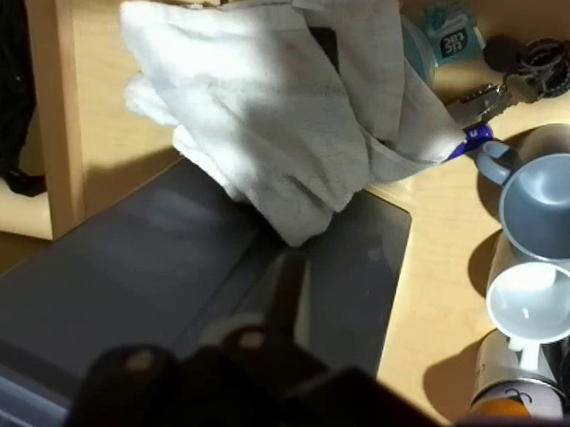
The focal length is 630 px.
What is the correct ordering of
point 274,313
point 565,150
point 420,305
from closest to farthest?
point 274,313 → point 565,150 → point 420,305

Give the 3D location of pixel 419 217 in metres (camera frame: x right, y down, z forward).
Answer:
(0.124, 0.004, 0.569)

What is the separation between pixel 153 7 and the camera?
446mm

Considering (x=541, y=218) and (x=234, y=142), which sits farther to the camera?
(x=541, y=218)

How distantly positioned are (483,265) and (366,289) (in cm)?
18.6

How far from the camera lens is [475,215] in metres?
0.551

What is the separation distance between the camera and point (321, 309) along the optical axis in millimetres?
401

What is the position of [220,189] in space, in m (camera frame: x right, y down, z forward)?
(-0.047, -0.018, 0.477)

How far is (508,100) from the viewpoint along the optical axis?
1.612 ft

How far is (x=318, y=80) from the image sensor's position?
44.5 cm

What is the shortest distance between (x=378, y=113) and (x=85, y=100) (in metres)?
0.326

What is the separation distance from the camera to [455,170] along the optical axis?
538 millimetres

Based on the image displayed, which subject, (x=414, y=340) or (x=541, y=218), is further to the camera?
(x=414, y=340)

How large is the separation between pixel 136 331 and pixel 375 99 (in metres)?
0.224

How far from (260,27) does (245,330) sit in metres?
0.354

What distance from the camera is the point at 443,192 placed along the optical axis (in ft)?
1.808

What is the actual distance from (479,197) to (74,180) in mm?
415

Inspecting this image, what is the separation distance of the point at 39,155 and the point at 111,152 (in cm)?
49.3

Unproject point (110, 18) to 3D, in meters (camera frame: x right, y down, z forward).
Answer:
(-0.156, -0.177, 0.589)

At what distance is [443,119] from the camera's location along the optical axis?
1.454 feet

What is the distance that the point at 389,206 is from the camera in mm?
552

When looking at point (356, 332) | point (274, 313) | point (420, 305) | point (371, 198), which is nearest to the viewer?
point (274, 313)

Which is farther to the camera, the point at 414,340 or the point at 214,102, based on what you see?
the point at 414,340
